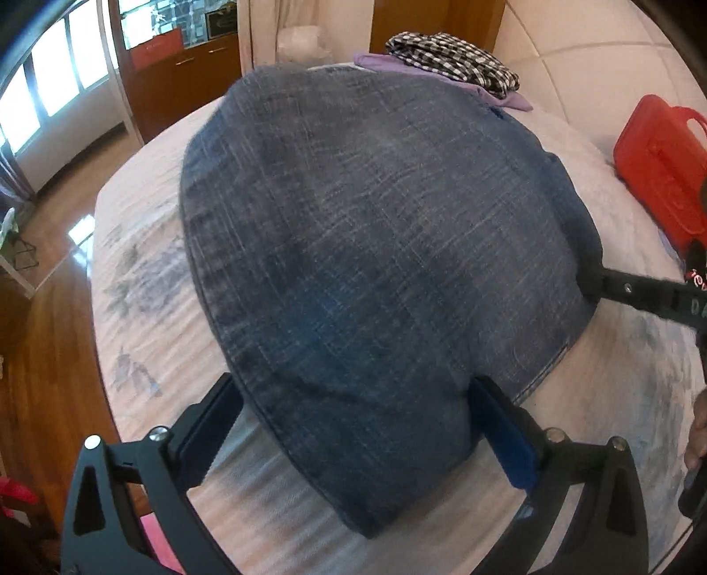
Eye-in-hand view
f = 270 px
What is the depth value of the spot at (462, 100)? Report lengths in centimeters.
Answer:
Somewhere near 13.8 centimeters.
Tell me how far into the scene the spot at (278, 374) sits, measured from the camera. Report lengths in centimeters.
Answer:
8.2 centimeters from the camera.
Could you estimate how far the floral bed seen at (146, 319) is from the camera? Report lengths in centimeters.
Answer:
Looks like 12.3 centimeters.
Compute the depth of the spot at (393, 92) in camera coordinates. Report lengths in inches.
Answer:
4.9 inches from the camera.
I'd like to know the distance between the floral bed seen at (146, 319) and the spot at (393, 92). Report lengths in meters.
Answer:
0.192 meters
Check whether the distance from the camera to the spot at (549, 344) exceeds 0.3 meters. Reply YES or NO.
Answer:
NO
